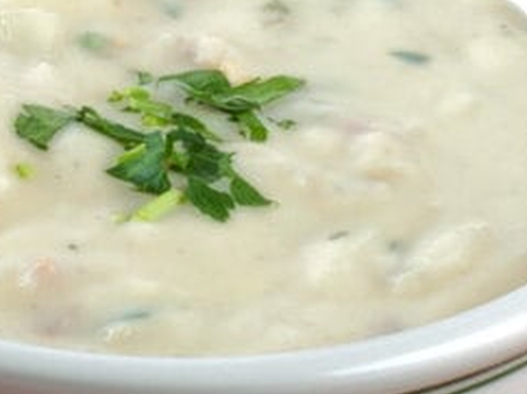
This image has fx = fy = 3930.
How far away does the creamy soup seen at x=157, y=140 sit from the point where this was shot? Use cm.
57.6
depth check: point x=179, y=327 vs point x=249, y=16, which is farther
point x=249, y=16
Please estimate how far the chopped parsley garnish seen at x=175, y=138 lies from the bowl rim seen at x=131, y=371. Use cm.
8.0
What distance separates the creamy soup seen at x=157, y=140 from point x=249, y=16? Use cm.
5.6
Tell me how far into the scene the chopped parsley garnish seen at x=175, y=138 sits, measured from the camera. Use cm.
57.7
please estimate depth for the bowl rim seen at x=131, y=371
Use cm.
50.3
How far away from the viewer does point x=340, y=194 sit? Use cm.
57.3
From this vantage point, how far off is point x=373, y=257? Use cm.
56.1
